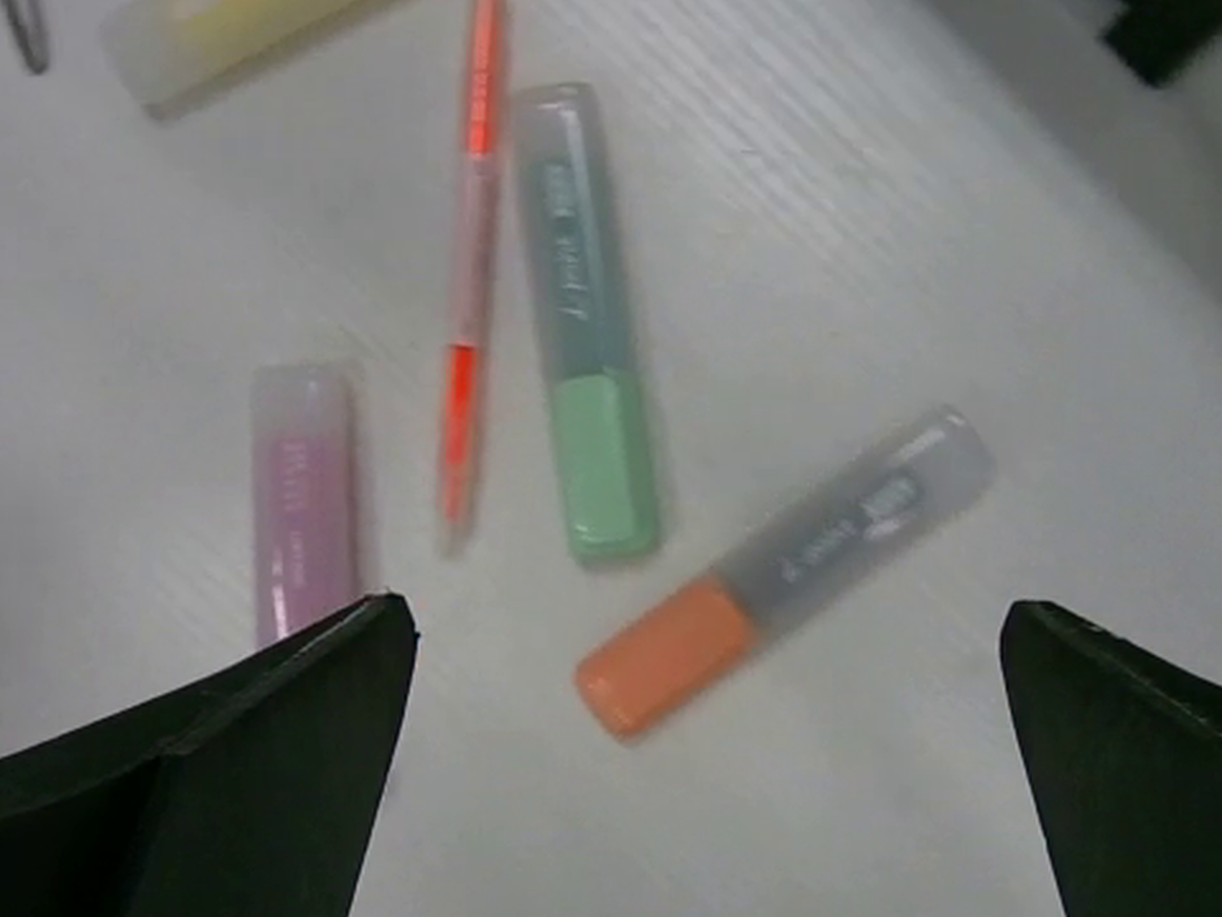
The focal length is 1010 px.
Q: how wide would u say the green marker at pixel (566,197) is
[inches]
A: 0.9 in
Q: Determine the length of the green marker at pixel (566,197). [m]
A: 0.119 m
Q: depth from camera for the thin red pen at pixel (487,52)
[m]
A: 0.253 m
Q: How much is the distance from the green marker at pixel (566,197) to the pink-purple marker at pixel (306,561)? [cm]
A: 11.0 cm
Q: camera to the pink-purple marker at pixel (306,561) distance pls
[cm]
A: 24.8 cm
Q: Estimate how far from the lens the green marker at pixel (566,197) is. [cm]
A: 24.4 cm
